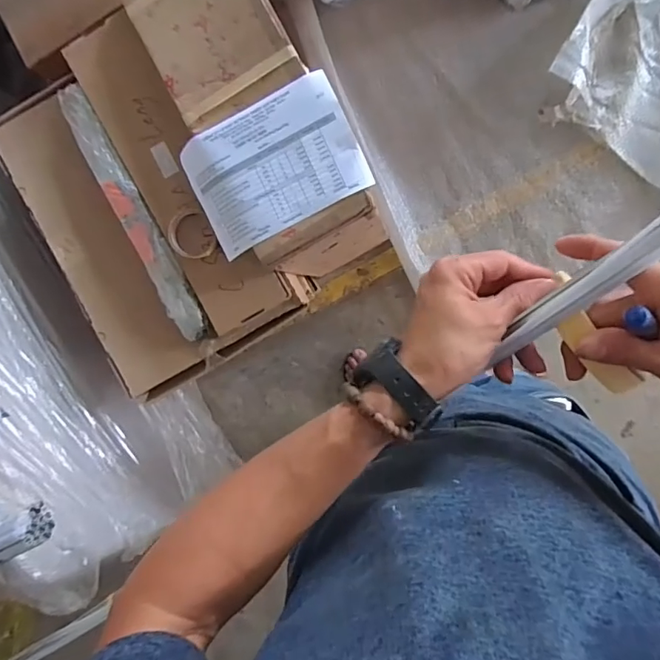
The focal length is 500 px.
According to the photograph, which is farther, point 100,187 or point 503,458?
point 100,187

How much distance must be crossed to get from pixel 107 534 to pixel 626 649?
0.893 m

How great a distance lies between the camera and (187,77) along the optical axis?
831 mm

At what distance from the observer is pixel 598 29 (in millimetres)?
1154

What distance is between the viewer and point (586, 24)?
1.132 metres

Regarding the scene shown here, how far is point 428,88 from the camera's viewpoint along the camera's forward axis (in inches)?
50.16

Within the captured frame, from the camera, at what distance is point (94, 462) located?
95.4 cm

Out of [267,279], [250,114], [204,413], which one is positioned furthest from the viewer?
[204,413]

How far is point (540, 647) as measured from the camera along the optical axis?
22.5 cm

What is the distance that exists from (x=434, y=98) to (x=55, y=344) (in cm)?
108.4

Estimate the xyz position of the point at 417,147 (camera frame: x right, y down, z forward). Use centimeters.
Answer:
(23.5, -49.3, 129.9)

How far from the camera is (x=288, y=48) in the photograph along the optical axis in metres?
0.780

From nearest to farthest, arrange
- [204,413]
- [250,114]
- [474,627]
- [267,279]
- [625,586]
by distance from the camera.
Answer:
[474,627], [625,586], [250,114], [267,279], [204,413]

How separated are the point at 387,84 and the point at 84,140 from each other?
2.539ft

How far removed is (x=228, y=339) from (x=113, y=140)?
424mm

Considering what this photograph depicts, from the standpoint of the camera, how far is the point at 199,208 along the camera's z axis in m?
0.896

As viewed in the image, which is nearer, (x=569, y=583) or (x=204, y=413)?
(x=569, y=583)

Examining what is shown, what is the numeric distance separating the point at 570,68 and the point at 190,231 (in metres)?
0.952

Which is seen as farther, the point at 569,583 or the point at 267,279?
the point at 267,279

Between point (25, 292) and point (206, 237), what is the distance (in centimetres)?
40.8

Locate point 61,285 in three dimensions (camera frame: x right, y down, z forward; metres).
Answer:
(-0.580, -0.100, 1.069)

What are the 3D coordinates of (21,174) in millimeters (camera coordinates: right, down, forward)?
(-587, -298, 932)

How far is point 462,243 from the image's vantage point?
128.3 cm
